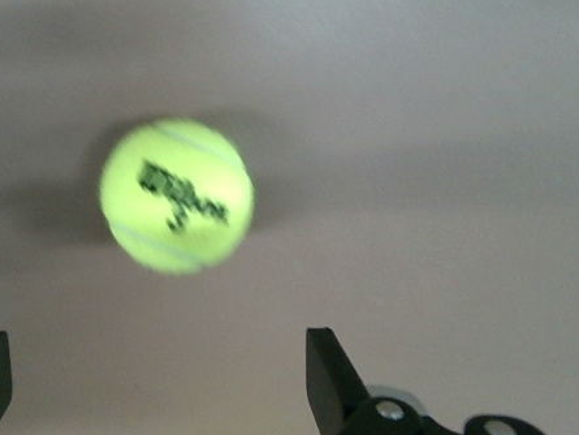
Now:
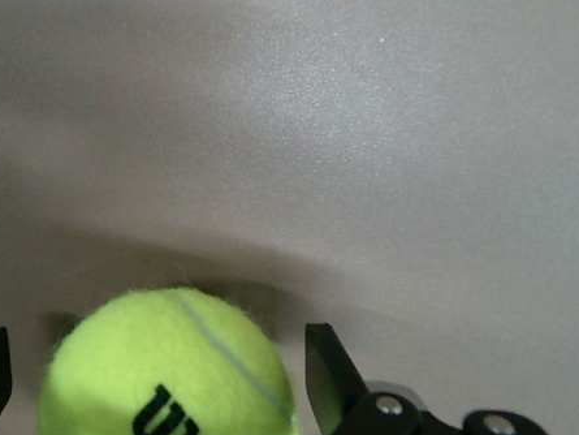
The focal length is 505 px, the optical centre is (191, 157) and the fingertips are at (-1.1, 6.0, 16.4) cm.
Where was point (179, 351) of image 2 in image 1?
[156, 147]
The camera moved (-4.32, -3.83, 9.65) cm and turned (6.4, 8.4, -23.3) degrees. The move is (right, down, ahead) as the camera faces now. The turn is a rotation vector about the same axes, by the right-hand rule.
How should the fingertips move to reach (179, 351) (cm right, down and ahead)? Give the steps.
Match in image 1: (156, 147)
Lens distortion: small
With the camera's turn undone = (156, 147) rotated by (-6.4, -8.4, 23.3) degrees = (78, 174)
Disparity in y = 174 - 351 = -177 px
Pixels from centre = 174 - 157 = 17 px
Depth = (focal length * move down - pixels from centre * move ahead) / disparity = (505 * (-3.83) - 17 * 9.65) / (-177) = (-1934.15 - 164.05) / (-177) = -2098.2 / (-177) = 11.9 cm
Right of the camera = (x - centre x) * depth / focal length = (179 - 191) * 11.9 / 505 = -0.3 cm
Down from the camera = (y - centre y) * depth / focal length = (351 - 157) * 11.9 / 505 = 4.6 cm
From the fingertips = (right, down, depth) - fingertips = (-0.3, 4.6, 11.9) - (-1.1, 6.0, 16.4) = (0.8, -1.4, -4.5) cm
Between the fingers? no
